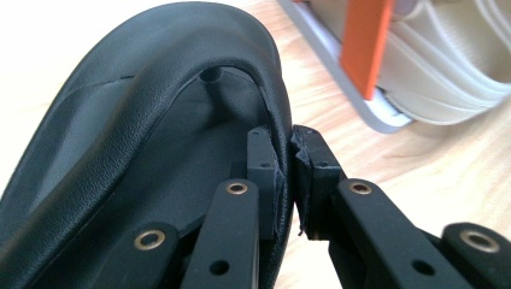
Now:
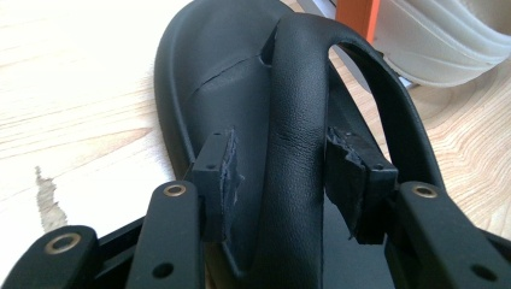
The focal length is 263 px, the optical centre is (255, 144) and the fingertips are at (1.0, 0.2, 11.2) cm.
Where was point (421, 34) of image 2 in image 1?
[421, 77]
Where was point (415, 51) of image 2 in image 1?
[415, 91]
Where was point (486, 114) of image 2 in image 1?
[482, 147]
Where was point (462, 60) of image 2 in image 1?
[459, 103]
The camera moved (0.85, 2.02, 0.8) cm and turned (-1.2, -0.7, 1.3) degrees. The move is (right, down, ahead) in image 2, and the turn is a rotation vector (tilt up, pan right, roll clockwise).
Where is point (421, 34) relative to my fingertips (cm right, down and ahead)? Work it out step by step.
Same point in image 1: (421, 77)
Lens distortion: small
With the camera's turn undone = (421, 77) rotated by (1.2, 0.7, -1.3) degrees = (425, 67)
Parallax in y = 67 - 34 = 33 px
Pixels from centre = 67 - 144 = -77 px
Depth = (focal length × move down - pixels from centre × move ahead) / parallax = (263 × 2.02 - (-77) × 0.8) / 33 = (531.26 - (-61.6)) / 33 = 592.86 / 33 = 18.0 cm
Right of the camera ≈ 11.5 cm
Down from the camera ≈ -7.7 cm
From the fingertips = (right, down, depth) - fingertips = (11.5, -7.7, 18.0) - (1.0, 0.2, 11.2) = (10.5, -7.9, 6.8) cm
Between the fingers? no
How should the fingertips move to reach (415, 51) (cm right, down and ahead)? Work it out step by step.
Same point in image 1: (415, 91)
Lens distortion: small
With the camera's turn undone = (415, 91) rotated by (1.2, 0.7, -1.3) degrees = (419, 81)
Parallax in y = 81 - 51 = 30 px
Pixels from centre = 81 - 144 = -63 px
Depth = (focal length × move down - pixels from centre × move ahead) / parallax = (263 × 2.02 - (-63) × 0.8) / 30 = (531.26 - (-50.4)) / 30 = 581.66 / 30 = 19.4 cm
Right of the camera ≈ 11.9 cm
Down from the camera ≈ -7.0 cm
From the fingertips = (right, down, depth) - fingertips = (11.9, -7.0, 19.4) - (1.0, 0.2, 11.2) = (10.9, -7.2, 8.2) cm
Between the fingers? no
